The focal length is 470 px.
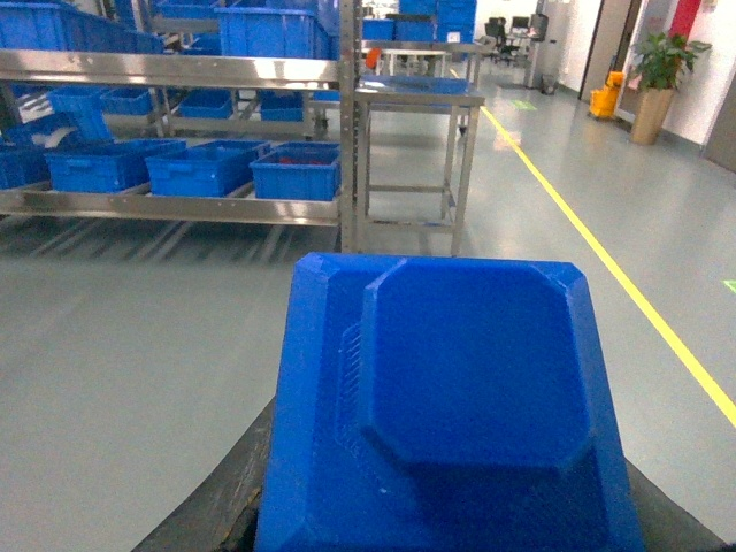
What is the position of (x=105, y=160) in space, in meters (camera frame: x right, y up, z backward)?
(-1.182, 0.552, -1.998)

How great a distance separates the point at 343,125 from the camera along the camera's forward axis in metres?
1.91

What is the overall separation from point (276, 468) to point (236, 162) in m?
2.28

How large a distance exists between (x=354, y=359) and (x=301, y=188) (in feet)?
6.51

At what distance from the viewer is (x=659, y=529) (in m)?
0.06

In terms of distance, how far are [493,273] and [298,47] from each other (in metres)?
1.85

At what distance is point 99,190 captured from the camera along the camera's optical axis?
205.5cm

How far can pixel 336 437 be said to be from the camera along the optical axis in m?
0.06

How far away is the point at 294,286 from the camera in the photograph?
0.224ft

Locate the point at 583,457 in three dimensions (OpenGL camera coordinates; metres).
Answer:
(0.027, -0.022, -0.061)

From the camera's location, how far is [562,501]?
6.1 centimetres

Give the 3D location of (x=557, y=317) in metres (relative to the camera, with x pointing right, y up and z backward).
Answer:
(0.025, -0.004, -0.065)

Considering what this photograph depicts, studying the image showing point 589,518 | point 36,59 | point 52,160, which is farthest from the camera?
point 52,160

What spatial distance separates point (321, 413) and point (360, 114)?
204.7cm

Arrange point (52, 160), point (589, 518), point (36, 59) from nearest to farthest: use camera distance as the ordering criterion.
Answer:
point (589, 518), point (36, 59), point (52, 160)

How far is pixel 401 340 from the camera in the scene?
2.42 inches

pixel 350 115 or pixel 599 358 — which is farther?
pixel 350 115

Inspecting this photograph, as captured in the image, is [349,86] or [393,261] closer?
[393,261]

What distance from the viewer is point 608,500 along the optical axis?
62 millimetres

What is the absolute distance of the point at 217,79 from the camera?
169.9 cm

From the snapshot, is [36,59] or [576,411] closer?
[576,411]

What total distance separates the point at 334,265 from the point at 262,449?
0.095 feet
